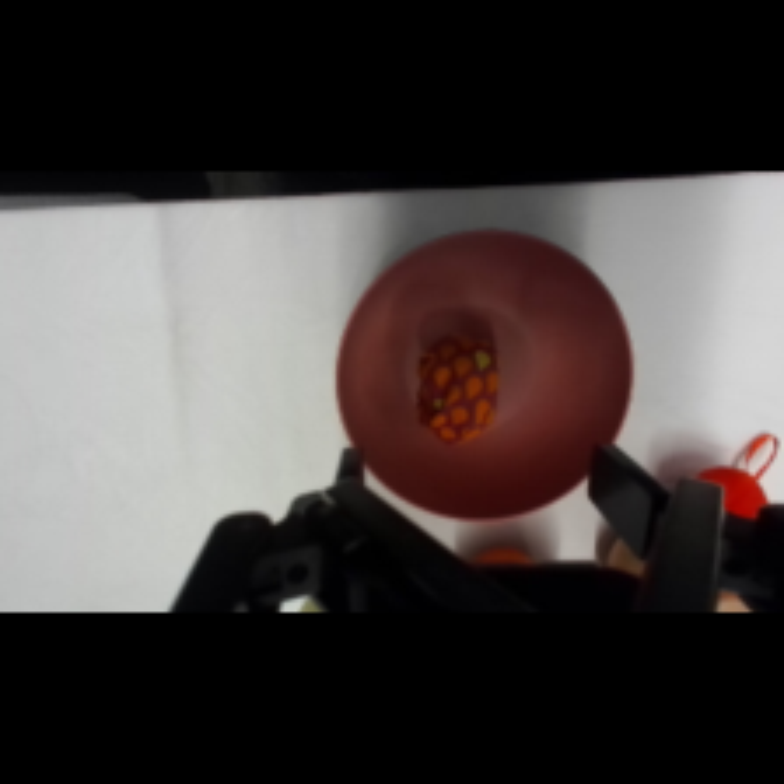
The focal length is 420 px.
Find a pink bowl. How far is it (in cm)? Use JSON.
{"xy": [561, 337], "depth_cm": 28.6}
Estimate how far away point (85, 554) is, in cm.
34.9
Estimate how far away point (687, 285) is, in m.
0.292
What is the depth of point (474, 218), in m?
0.291
